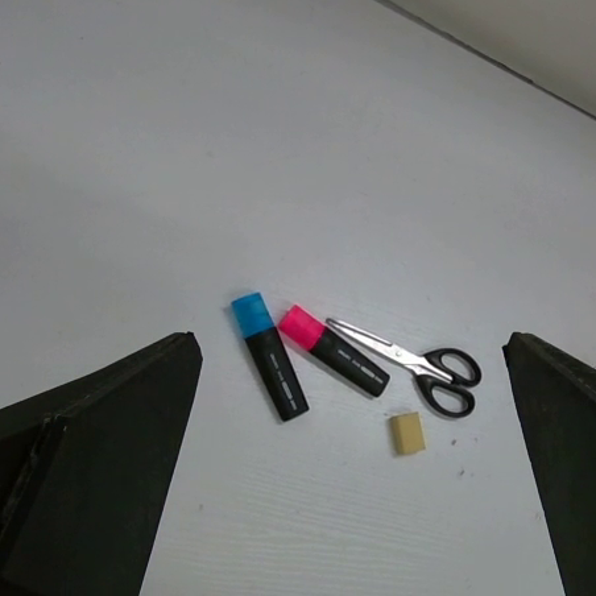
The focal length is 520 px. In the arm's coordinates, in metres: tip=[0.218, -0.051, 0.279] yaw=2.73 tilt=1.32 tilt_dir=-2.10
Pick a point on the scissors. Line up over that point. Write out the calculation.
Scissors: pixel (431, 375)
Spot straight below the gripper: (219, 443)
Gap right in the image ~ 0.182 m
Gap up in the image ~ 0.066 m
Image right, in the arm's axes = (cos(yaw), sin(yaw)) = (cos(2.73), sin(2.73)) = (-0.916, 0.400)
Image up, in the arm's axes = (-sin(yaw), cos(yaw)) = (-0.400, -0.916)
Move = gap right * image right + gap up * image up = 0.182 * (-0.916, 0.400) + 0.066 * (-0.400, -0.916) = (-0.193, 0.012) m
Goal = tip + move = (0.218, -0.051) + (-0.193, 0.012) = (0.025, -0.039) m
Length of the move = sqrt((-0.193)**2 + 0.012**2) = 0.193 m
Lined up before moving (within 0.02 m)? 0.193 >= 0.02, so no
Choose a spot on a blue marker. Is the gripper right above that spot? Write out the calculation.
Blue marker: pixel (253, 318)
Spot straight below the gripper: (219, 443)
Gap right in the image ~ 0.015 m
Gap up in the image ~ 0.094 m
Image right, in the arm's axes = (cos(yaw), sin(yaw)) = (cos(2.73), sin(2.73)) = (-0.916, 0.400)
Image up, in the arm's axes = (-sin(yaw), cos(yaw)) = (-0.400, -0.916)
Move = gap right * image right + gap up * image up = 0.015 * (-0.916, 0.400) + 0.094 * (-0.400, -0.916) = (-0.051, -0.080) m
Goal = tip + move = (0.218, -0.051) + (-0.051, -0.080) = (0.167, -0.131) m
Length of the move = sqrt((-0.051)**2 + (-0.080)**2) = 0.095 m
Lined up (within 0.02 m)? 0.095 >= 0.02, so no
